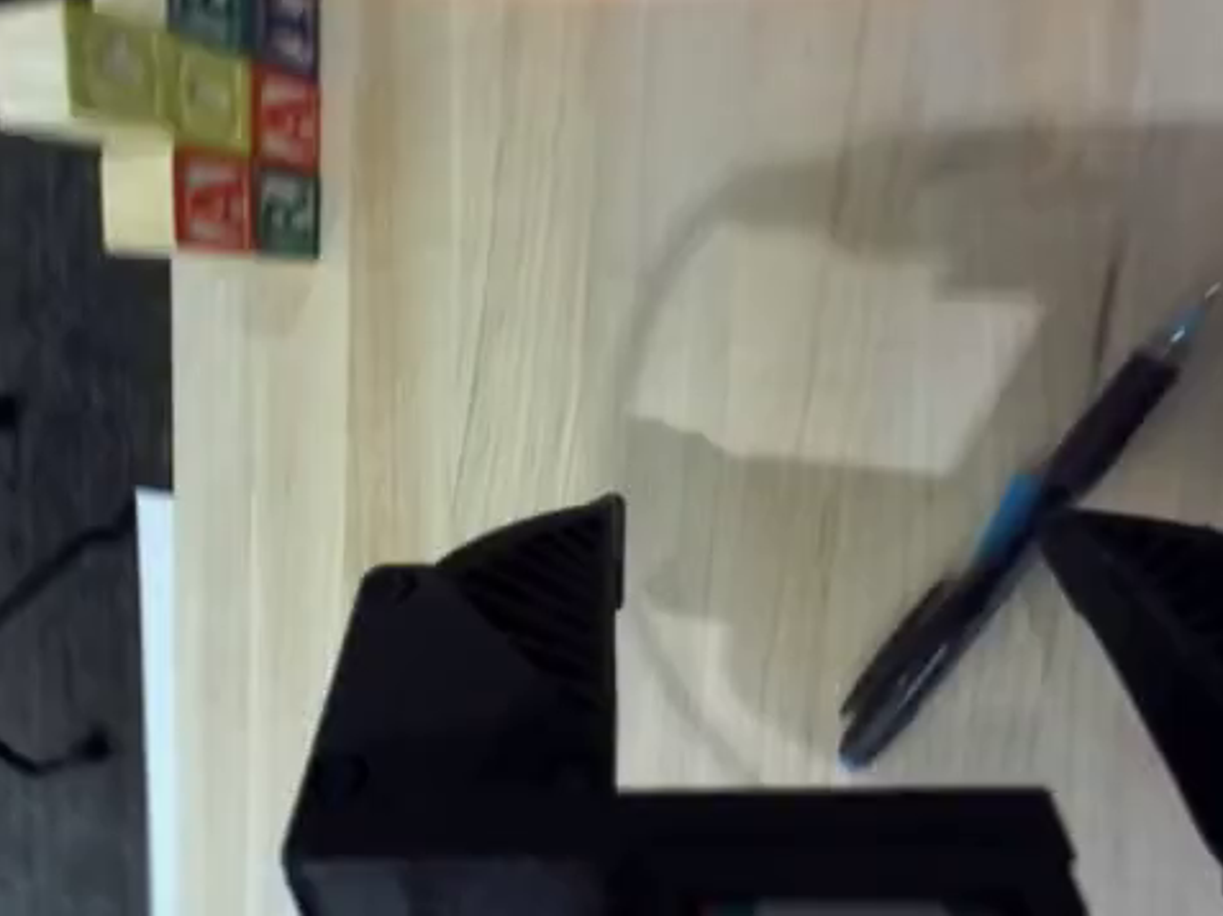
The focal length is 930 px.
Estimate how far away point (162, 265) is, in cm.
160.1
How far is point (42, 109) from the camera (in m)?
0.242
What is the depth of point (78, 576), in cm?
181.3
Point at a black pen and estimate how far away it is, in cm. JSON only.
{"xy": [924, 647], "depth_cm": 23.8}
